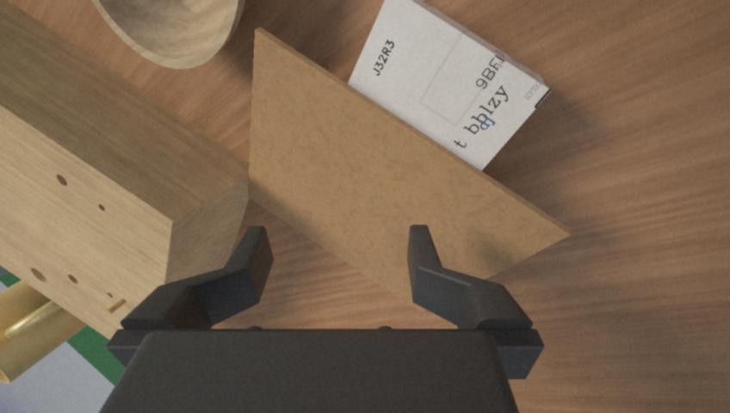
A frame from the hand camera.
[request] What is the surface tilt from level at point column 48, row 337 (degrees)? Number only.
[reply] 90
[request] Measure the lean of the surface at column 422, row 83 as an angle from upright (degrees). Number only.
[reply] 90
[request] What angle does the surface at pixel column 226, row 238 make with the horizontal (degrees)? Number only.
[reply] 90
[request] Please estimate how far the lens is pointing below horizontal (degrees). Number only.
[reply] 54
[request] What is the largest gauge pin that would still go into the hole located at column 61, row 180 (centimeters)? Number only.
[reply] 0.7
